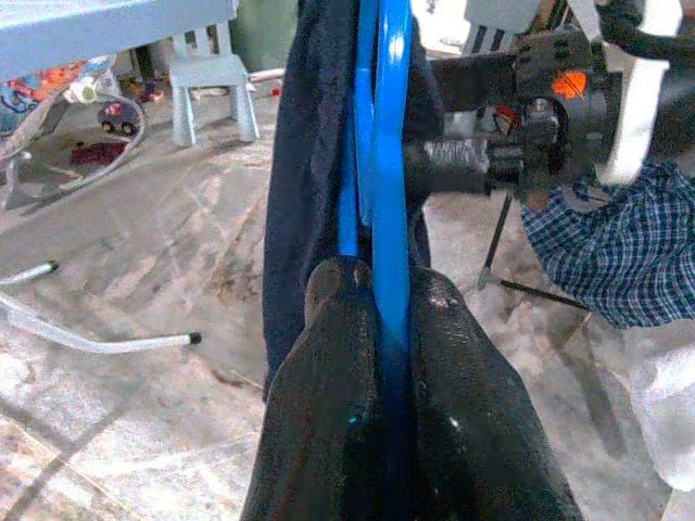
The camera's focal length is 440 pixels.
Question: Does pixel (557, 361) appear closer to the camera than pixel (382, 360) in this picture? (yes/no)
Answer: no

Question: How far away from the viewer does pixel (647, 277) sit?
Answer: 66.6 centimetres

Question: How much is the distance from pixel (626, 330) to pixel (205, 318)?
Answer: 89.1 centimetres

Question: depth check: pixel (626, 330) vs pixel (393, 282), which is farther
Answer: pixel (626, 330)

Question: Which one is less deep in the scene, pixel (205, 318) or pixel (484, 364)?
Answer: pixel (484, 364)

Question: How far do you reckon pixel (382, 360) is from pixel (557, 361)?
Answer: 114.7 centimetres

